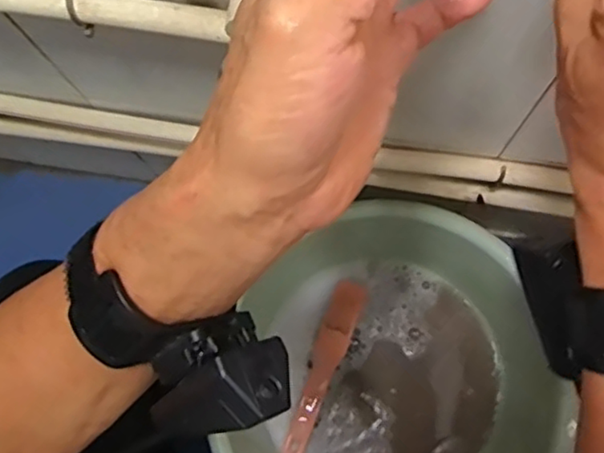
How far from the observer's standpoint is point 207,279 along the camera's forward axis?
235 millimetres

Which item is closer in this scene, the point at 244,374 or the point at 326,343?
the point at 244,374

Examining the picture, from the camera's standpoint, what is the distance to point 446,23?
27.1 centimetres

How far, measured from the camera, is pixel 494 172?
0.584 metres

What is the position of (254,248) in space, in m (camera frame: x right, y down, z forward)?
(-0.017, 0.008, 0.227)

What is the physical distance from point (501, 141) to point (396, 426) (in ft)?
1.277

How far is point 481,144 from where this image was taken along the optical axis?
565mm

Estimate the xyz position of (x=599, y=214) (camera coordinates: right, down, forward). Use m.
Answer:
(0.121, -0.005, 0.261)

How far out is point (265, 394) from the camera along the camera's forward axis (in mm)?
247

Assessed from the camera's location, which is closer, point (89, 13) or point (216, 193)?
point (216, 193)

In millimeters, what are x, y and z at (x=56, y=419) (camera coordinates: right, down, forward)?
(-114, 89, 296)

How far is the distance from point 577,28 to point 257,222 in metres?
0.140

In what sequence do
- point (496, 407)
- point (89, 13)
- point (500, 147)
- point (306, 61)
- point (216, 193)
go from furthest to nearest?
point (496, 407), point (500, 147), point (89, 13), point (216, 193), point (306, 61)

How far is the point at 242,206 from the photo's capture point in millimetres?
205

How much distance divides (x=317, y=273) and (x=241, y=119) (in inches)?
25.21

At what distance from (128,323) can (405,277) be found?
23.90 inches

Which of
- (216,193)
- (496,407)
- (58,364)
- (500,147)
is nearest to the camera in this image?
(216,193)

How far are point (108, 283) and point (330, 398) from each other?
592mm

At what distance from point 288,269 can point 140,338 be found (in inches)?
22.52

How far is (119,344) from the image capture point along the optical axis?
0.246 m

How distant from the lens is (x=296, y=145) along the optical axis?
0.626 ft

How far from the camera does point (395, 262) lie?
822mm
